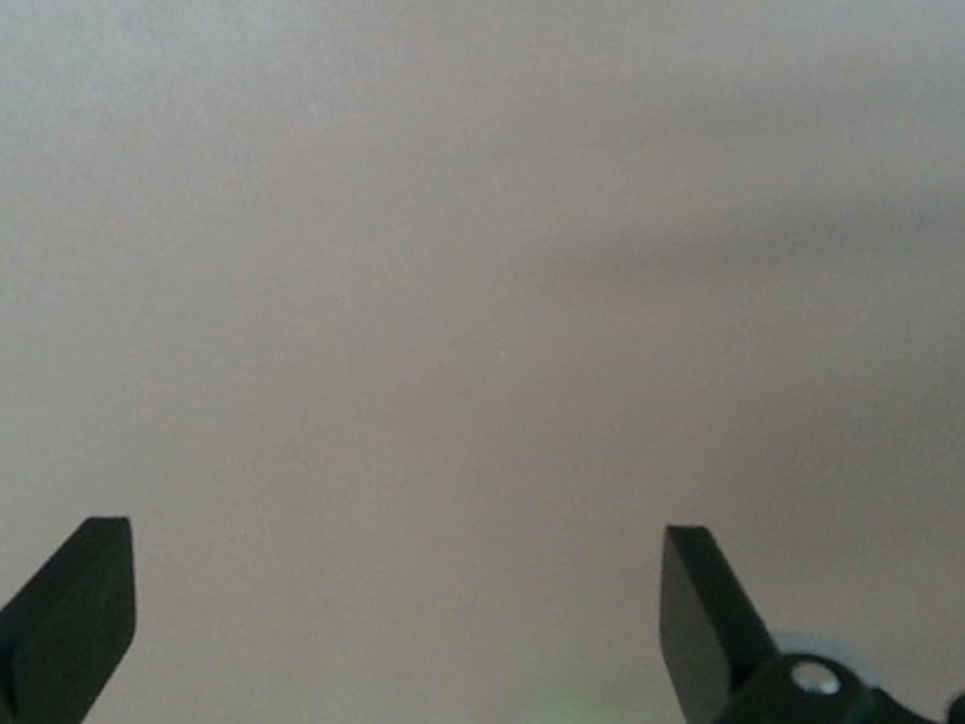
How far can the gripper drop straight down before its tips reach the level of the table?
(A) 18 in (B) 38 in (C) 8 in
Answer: A
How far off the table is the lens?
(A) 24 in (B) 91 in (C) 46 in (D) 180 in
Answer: A
